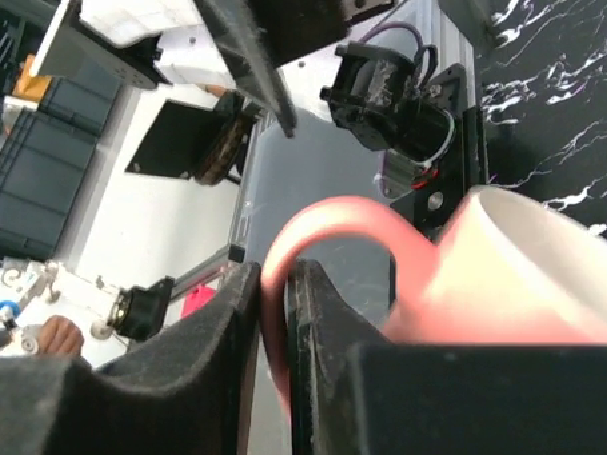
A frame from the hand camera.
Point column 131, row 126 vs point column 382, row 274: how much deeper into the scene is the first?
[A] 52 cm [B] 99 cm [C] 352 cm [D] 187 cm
D
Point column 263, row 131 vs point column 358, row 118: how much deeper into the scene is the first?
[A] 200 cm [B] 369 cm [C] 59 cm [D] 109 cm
C
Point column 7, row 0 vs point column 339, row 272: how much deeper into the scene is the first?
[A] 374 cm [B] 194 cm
B
